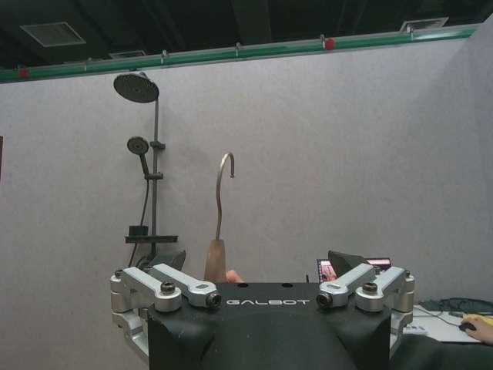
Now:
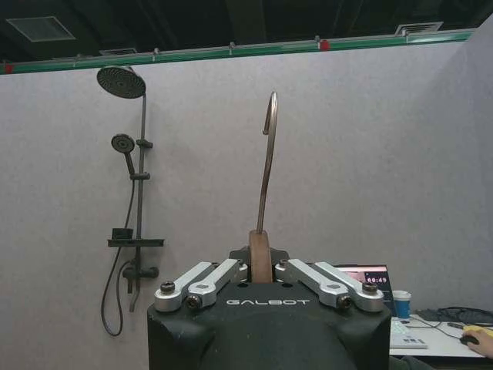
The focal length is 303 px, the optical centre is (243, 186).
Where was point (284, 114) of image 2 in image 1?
[290, 115]
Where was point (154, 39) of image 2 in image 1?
[161, 40]
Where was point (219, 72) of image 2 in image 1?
[227, 75]
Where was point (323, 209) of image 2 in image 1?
[329, 205]
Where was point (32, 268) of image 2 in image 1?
[54, 264]
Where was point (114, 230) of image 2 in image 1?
[130, 227]
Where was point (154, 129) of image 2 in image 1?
[166, 131]
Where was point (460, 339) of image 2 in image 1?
[459, 326]
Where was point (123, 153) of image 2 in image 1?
[138, 154]
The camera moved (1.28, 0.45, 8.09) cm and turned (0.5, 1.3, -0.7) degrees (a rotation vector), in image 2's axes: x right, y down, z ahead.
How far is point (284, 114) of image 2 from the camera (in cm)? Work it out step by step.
In image 1: (290, 115)
Lens distortion: small
With the camera's turn undone = (290, 115) rotated by (-0.5, -1.3, 0.7) degrees = (284, 119)
Disparity in y = 119 - 114 = 5 px, too small to triangulate
Depth by eye ≈ 170.8 cm
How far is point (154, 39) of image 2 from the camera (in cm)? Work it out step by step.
In image 1: (161, 40)
Lens distortion: small
With the camera's turn undone = (161, 40) rotated by (-0.5, -1.3, 0.7) degrees = (156, 41)
Disparity in x = 156 - 154 = 2 px, too small to triangulate
Depth by eye ≈ 430.3 cm
